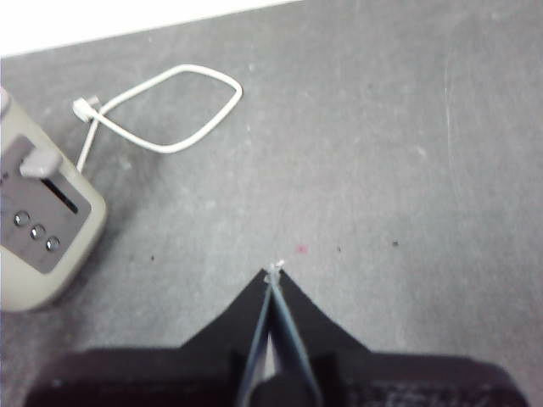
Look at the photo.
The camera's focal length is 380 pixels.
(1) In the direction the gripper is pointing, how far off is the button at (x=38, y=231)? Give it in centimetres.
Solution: 19.5 centimetres.
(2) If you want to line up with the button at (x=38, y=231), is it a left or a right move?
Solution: Left.
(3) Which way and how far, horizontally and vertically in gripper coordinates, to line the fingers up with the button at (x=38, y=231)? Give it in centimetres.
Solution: 21.3 centimetres left, 7.5 centimetres down.
